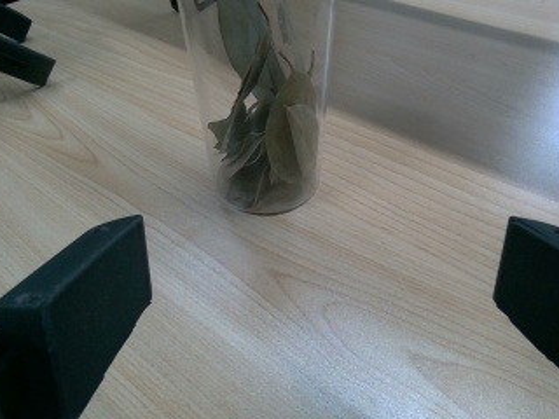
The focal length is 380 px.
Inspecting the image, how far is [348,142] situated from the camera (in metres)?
0.251

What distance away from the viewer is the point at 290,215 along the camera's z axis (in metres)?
0.210

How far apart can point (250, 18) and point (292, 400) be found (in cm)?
14.7

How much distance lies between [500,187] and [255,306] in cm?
16.1

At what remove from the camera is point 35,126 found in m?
0.268

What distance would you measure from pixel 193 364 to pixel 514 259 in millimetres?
126

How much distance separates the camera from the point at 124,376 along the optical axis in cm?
15.5

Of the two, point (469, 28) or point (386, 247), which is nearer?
point (386, 247)

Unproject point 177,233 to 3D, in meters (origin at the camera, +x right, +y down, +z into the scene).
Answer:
(-0.054, 0.013, 0.203)

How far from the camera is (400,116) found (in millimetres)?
270

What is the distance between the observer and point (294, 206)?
0.211 meters

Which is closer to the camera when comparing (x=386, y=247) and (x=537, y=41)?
(x=386, y=247)

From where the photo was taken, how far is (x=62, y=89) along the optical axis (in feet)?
0.984

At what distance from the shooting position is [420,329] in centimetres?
16.6

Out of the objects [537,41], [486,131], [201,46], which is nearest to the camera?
[201,46]

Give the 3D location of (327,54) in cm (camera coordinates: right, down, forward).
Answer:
(2.2, -6.9, 16.9)

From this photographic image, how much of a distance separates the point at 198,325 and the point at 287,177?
0.083 m
